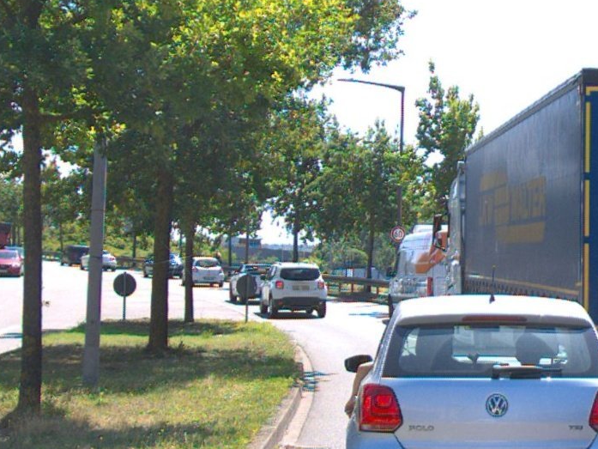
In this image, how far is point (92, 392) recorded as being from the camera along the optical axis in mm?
18440

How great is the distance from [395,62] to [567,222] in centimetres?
621

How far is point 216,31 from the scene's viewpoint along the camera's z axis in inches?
529

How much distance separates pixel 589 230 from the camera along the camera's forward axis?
16495mm

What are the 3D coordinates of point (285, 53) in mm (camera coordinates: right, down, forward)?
(-125, -1635, 14225)

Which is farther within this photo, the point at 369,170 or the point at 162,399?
the point at 369,170

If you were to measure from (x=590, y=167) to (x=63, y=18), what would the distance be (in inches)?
246

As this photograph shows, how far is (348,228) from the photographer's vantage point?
2939 inches

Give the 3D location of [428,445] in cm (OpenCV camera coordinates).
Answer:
(67, 110, 722)

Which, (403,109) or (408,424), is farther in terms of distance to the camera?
(403,109)

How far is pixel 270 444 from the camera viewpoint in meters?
12.4

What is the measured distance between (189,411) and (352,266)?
61052mm

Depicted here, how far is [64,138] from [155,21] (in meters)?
1.58

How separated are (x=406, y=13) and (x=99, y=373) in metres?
8.74

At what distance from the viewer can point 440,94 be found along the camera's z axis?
5041 cm

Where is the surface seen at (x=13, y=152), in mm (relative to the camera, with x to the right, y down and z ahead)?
(-3030, -723, 15592)

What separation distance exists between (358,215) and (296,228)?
11.1 ft

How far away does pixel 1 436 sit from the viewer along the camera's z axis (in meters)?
13.4

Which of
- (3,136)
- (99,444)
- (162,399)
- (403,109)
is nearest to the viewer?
(99,444)

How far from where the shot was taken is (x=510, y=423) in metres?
7.34

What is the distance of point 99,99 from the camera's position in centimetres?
1348

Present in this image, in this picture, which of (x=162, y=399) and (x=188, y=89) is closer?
(x=188, y=89)

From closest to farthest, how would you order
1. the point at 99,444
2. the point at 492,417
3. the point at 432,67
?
the point at 492,417 < the point at 99,444 < the point at 432,67
